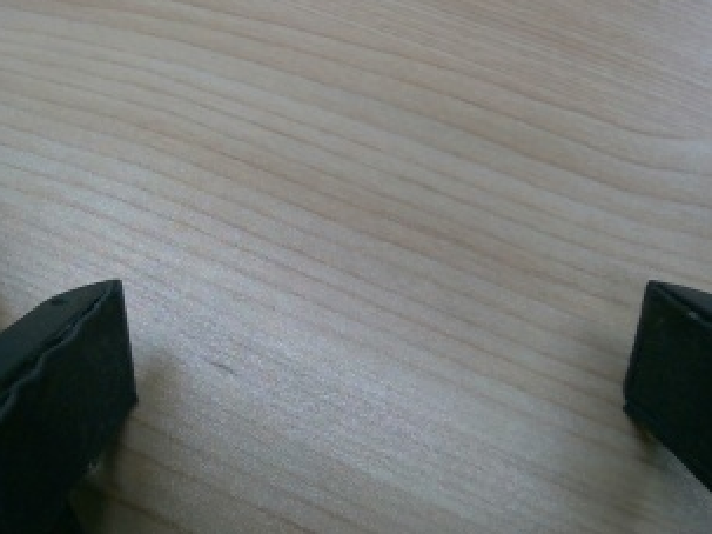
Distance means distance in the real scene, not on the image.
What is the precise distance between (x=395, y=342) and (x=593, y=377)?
0.122 feet

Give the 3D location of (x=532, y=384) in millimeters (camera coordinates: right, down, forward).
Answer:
(33, 22, 97)

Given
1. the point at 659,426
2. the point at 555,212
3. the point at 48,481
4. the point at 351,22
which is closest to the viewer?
the point at 48,481

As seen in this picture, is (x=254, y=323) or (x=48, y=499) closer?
(x=48, y=499)

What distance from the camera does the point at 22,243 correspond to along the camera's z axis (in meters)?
0.106

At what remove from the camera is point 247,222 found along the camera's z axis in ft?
0.362

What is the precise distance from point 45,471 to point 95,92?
0.100 m

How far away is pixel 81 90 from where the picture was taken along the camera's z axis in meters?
0.126

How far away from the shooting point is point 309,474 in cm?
8.8

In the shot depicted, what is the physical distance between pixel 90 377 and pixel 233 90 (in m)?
0.084

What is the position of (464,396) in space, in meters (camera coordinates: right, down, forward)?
(0.020, 0.024, 0.095)

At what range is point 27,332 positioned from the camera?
63 mm

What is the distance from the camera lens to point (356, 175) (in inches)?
4.61

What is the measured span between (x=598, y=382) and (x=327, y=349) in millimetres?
51

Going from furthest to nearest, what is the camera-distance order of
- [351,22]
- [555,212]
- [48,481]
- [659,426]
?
[351,22] > [555,212] > [659,426] > [48,481]

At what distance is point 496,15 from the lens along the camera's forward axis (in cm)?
14.3

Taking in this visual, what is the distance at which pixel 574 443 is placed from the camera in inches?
3.62

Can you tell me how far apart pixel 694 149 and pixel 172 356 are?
0.126 metres

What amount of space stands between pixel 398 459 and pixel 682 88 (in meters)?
0.117

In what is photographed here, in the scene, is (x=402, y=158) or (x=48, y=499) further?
(x=402, y=158)

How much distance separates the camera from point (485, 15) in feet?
0.470

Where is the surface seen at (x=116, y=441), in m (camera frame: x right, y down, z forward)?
(-0.043, 0.031, 0.089)

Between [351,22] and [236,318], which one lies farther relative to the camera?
[351,22]
